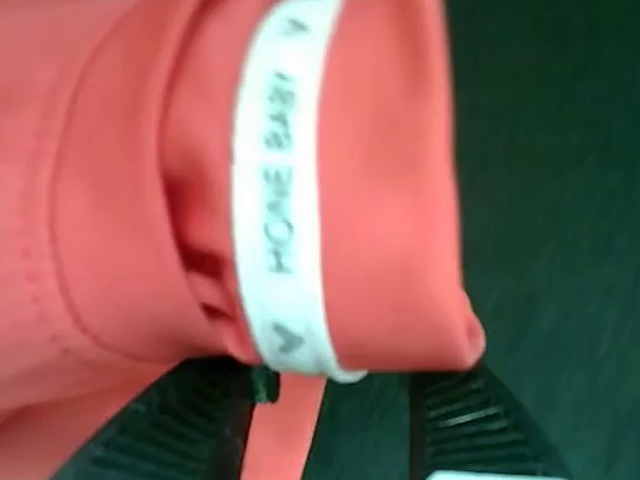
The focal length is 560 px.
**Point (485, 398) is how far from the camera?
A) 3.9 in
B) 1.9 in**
A

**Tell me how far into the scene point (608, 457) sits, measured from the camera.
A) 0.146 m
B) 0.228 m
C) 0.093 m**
A

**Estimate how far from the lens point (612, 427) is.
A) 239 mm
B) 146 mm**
B

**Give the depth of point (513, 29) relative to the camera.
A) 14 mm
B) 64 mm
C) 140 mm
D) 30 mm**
C

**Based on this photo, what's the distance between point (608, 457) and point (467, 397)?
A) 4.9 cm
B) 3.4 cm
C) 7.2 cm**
C

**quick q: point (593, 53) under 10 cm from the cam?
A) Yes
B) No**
B

